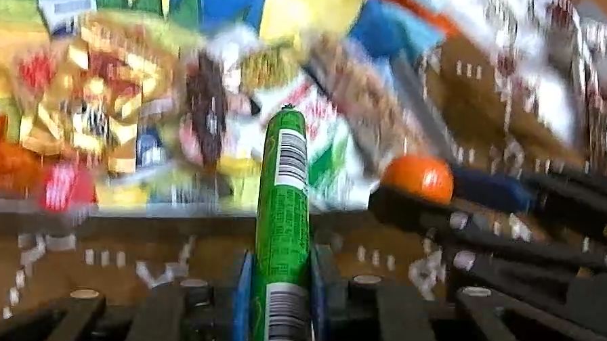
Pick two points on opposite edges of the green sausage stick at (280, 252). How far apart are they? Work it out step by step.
True span ≈ 1.6 cm
Opposite edges: (254, 252), (310, 252)
Span in pixels = 310 - 254 = 56 px
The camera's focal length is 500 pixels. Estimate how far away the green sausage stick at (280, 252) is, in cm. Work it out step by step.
Depth = focal length * true span / span in pixels = 500 * 1.6 / 56 = 14.3 cm
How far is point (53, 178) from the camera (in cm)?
20.0
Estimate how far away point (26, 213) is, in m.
0.21
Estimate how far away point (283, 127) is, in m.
0.18
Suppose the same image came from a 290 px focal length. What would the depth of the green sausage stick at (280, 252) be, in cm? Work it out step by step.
Depth = focal length * true span / span in pixels = 290 * 1.6 / 56 = 8.3 cm
